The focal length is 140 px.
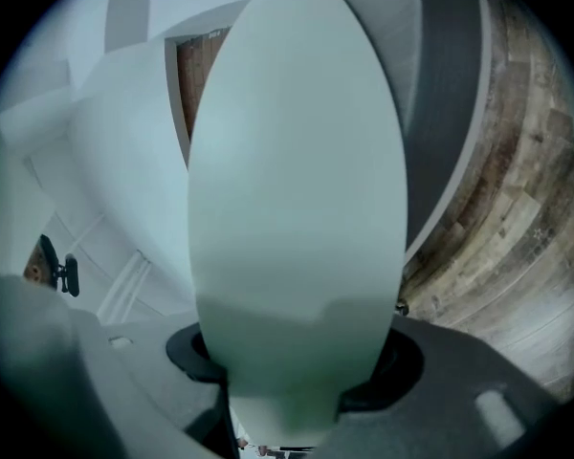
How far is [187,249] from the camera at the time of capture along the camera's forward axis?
1229 millimetres

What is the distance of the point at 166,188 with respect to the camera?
0.802 meters

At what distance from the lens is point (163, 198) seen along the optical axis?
85.4 centimetres

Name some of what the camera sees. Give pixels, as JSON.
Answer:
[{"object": "folder", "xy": [297, 178]}]

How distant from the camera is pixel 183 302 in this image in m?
2.546

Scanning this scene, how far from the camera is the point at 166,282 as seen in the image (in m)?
1.961

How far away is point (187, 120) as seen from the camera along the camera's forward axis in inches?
24.90

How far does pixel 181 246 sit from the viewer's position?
120.9cm

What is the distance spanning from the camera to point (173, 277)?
1.764 metres
